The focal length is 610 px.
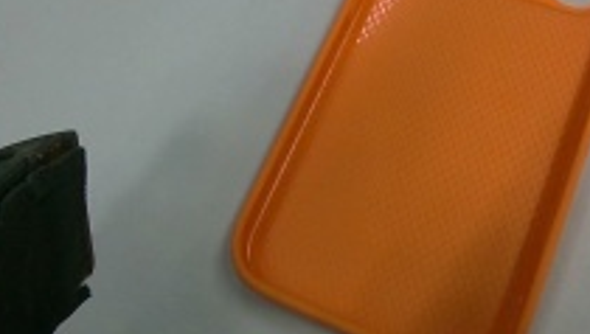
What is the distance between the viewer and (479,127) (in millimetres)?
163

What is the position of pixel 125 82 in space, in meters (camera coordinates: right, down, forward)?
(-0.052, -0.026, 0.189)

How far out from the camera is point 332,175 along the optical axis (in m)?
0.166

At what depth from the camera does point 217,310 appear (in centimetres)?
16.2

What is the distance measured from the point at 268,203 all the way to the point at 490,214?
58 millimetres

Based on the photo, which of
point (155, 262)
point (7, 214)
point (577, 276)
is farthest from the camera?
point (155, 262)

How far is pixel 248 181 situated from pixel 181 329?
43 millimetres

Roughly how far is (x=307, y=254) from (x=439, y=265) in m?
0.034

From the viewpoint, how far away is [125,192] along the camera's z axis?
0.177 meters

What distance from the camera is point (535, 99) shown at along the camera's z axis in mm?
163

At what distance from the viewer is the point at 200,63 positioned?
0.614ft

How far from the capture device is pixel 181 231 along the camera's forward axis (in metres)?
0.171

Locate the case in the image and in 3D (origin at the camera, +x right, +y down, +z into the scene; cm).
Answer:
[459,85], at (4.6, -2.3, 16.8)

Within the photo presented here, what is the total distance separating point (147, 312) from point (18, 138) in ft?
0.229

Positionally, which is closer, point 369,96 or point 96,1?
point 369,96

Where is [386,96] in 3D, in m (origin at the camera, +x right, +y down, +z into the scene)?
(0.026, -0.020, 0.171)

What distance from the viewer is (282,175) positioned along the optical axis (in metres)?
0.168

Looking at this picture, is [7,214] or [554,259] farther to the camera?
[554,259]
